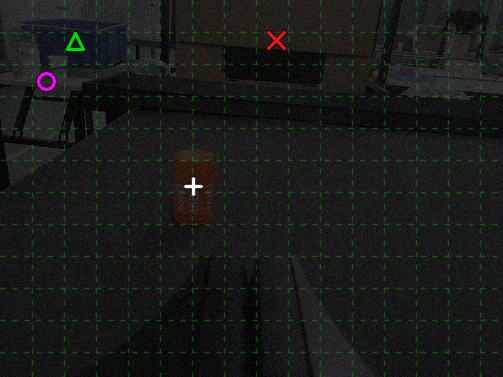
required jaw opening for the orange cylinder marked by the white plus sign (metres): 0.04
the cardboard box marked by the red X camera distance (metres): 0.91
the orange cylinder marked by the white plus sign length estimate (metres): 0.09
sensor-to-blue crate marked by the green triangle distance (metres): 1.52
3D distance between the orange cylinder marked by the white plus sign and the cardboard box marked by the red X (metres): 0.59
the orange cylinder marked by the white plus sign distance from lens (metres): 0.43
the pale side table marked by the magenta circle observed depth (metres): 1.43
